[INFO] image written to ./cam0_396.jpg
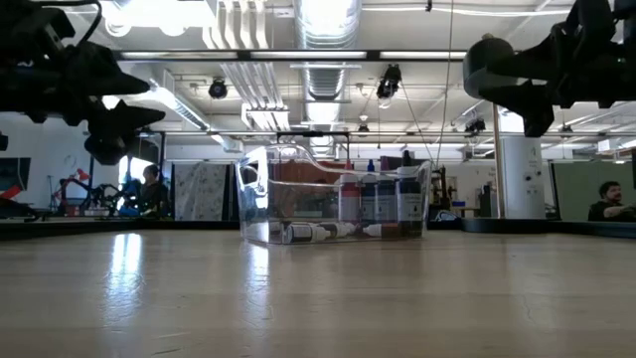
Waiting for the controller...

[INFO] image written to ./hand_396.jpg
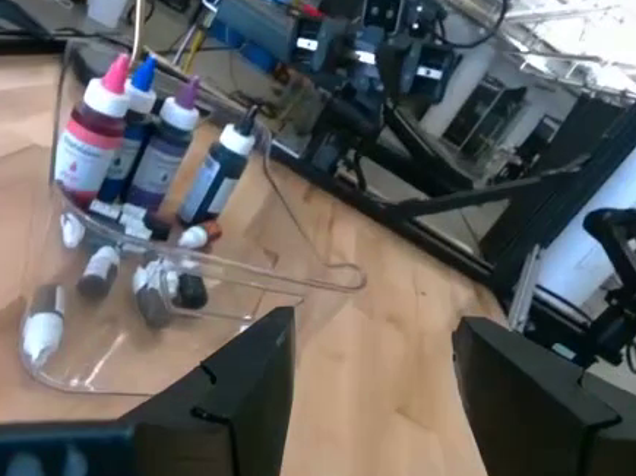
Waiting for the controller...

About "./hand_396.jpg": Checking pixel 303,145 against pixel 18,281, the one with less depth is pixel 18,281.
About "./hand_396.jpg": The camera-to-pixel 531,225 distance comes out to 0.752 m.
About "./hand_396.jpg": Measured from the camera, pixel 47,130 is 0.412 m away.
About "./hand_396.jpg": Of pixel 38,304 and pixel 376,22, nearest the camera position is pixel 38,304.
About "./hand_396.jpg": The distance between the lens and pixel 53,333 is 0.255 m.
